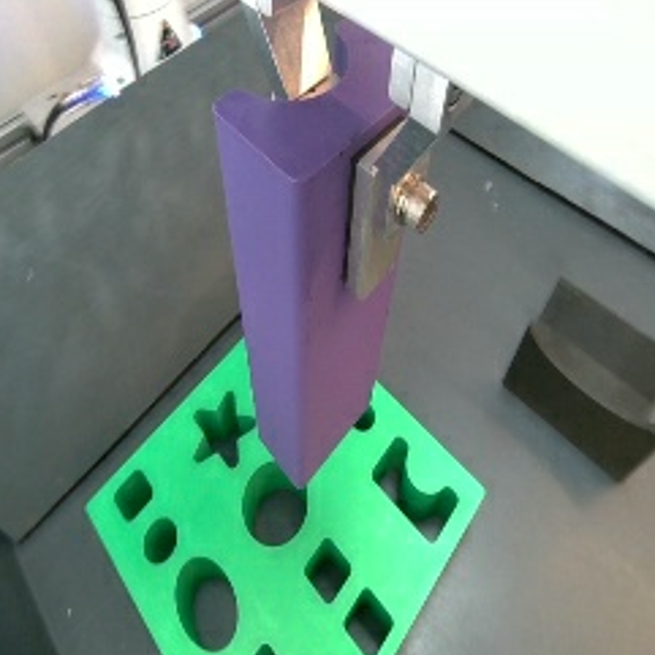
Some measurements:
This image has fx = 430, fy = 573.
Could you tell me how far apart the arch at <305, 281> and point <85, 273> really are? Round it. The distance from the arch at <305, 281> to point <85, 273> is 0.49m.
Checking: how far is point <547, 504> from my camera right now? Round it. The scene depth at point <547, 504> is 0.39m.
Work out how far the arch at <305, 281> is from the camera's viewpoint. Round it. In camera coordinates, the arch at <305, 281> has a depth of 0.14m.
